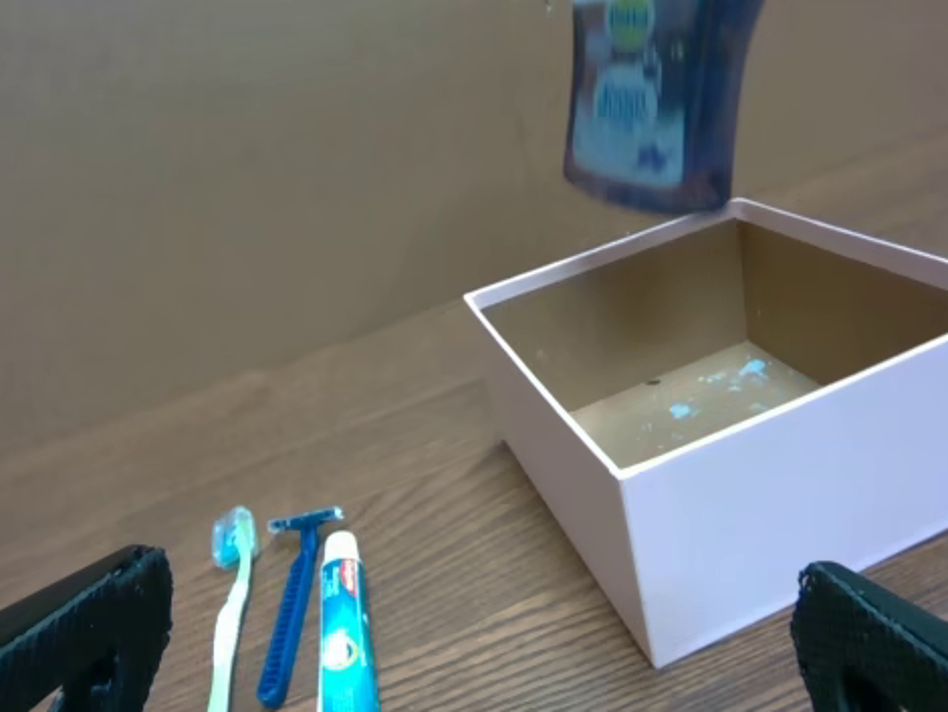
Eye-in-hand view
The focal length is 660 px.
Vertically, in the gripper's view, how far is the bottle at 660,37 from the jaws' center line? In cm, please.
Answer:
Up by 7.1 cm
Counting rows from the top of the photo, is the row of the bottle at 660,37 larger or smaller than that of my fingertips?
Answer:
Smaller
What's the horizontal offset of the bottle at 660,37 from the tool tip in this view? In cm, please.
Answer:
Right by 6.8 cm
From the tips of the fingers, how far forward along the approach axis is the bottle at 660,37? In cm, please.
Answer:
Approx. 20.4 cm
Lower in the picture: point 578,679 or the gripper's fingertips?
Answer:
Point 578,679
